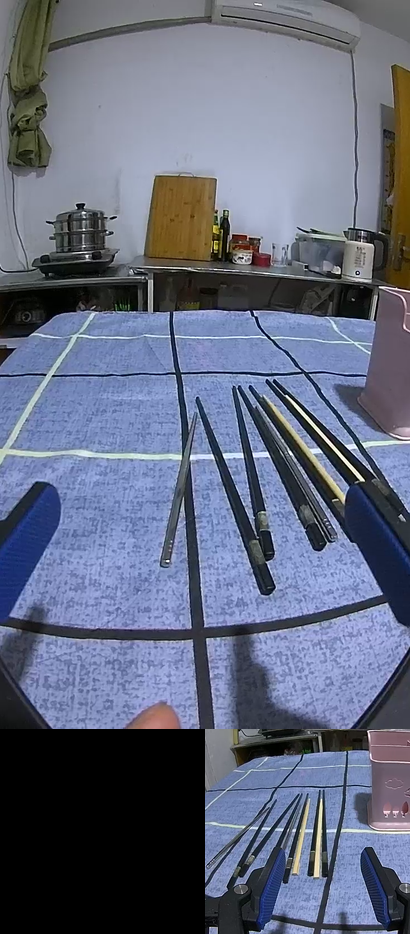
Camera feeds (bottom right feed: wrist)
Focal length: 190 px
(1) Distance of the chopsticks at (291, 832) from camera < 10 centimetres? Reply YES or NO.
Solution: NO
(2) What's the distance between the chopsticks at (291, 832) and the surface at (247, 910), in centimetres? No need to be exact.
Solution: around 23 centimetres
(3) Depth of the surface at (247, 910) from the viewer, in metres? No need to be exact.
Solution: around 0.07 metres
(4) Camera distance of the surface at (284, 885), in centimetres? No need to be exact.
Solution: around 22 centimetres
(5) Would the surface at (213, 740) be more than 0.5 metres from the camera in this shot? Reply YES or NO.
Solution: YES
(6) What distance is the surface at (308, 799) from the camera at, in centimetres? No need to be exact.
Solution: around 39 centimetres
